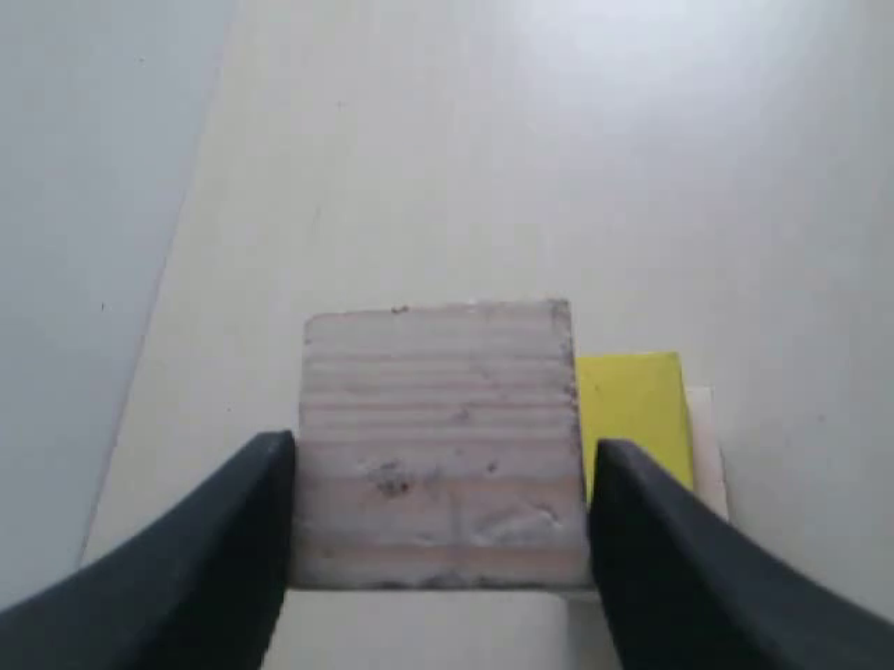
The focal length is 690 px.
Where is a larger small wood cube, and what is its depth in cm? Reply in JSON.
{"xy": [442, 473], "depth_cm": 11.2}
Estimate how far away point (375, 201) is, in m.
0.514
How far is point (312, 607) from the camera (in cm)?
38.8
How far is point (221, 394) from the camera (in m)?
0.484
